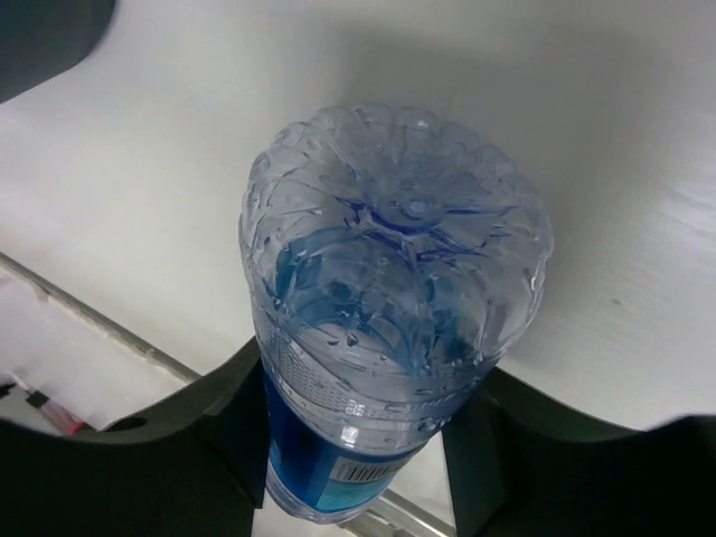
Point (x=368, y=91) lies at roughly 4.3 in from the camera.
The range from the camera to point (x=412, y=144) is 4.2 in.
Weighing point (x=82, y=123) against point (x=663, y=134) for camera distance, the nearer is point (x=663, y=134).
The camera's distance to point (x=112, y=173) is greater than its distance to point (x=474, y=248) by 3.8 in.
